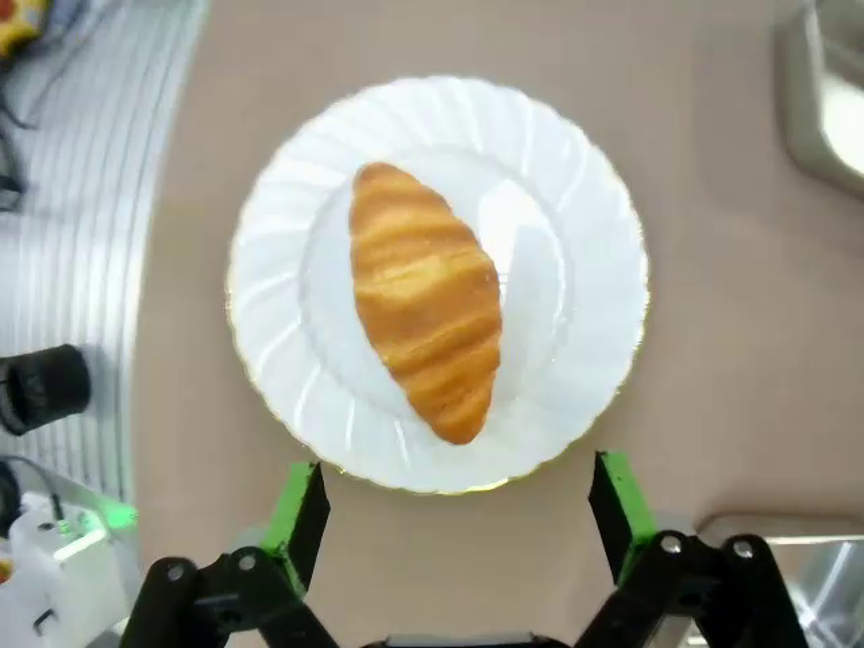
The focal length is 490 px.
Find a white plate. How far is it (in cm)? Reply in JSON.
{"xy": [544, 201], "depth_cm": 24.0}
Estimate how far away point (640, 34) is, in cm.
23.1
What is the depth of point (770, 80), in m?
0.224
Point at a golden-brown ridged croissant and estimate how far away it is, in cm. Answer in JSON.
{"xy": [424, 276], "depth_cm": 21.2}
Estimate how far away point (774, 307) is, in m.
0.241
